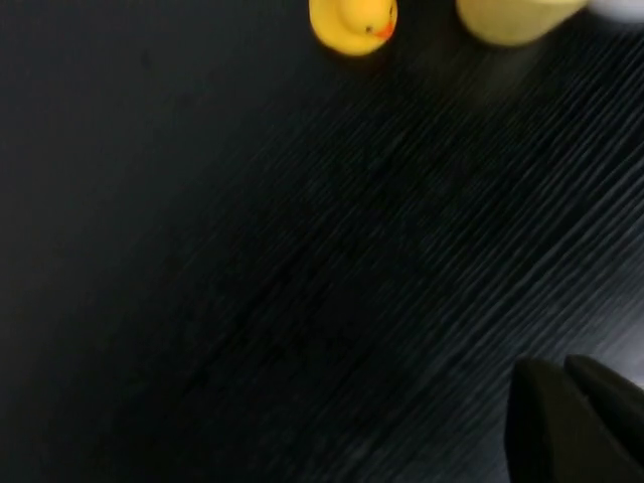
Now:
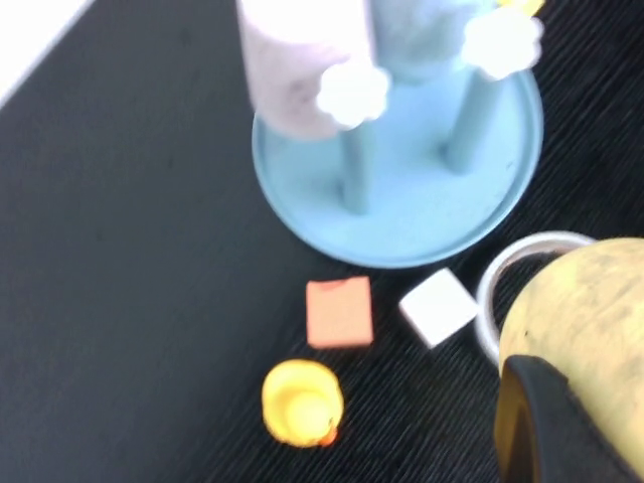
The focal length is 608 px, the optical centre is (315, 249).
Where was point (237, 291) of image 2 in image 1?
out of view
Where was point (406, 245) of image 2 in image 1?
out of view
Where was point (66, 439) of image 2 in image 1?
[154, 51]
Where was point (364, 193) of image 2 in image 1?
out of view
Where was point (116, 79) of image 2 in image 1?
out of view
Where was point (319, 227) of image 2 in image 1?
out of view
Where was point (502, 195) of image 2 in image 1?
out of view
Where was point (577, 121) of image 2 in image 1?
out of view
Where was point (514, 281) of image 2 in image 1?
out of view
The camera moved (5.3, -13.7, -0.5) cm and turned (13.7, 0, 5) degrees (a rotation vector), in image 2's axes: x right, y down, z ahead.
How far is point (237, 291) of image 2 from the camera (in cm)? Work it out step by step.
Match in image 1: out of view, so can't triangulate
Depth ≈ 39.5 cm
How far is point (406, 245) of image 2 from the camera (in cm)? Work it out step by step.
Match in image 1: out of view, so can't triangulate
Depth ≈ 38.5 cm
